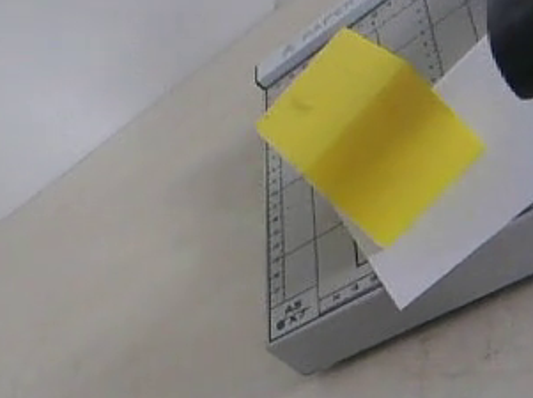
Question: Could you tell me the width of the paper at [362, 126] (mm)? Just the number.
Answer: 83

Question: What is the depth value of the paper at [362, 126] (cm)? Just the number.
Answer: 35.8

